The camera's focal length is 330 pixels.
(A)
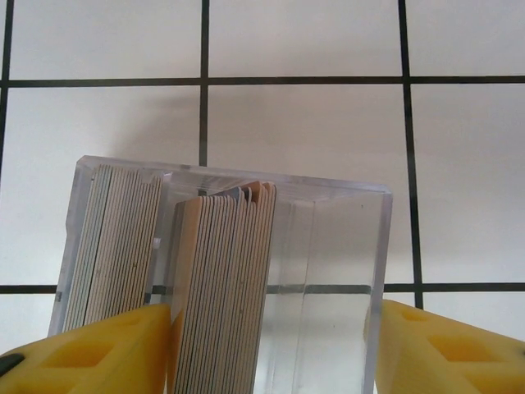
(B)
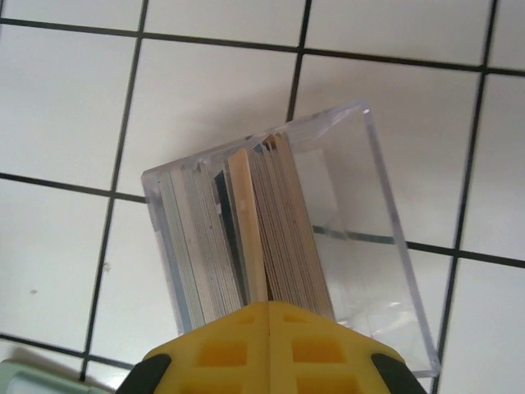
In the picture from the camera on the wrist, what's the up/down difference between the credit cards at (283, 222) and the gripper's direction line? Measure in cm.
1.6 centimeters up.
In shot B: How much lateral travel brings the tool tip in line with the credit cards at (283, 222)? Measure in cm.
0.5 centimeters to the right.
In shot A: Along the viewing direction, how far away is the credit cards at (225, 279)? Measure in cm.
8.5 centimeters.
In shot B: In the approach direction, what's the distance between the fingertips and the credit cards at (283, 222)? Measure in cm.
2.9 centimeters.
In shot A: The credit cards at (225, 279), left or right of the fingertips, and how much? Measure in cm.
1.2 centimeters to the left.
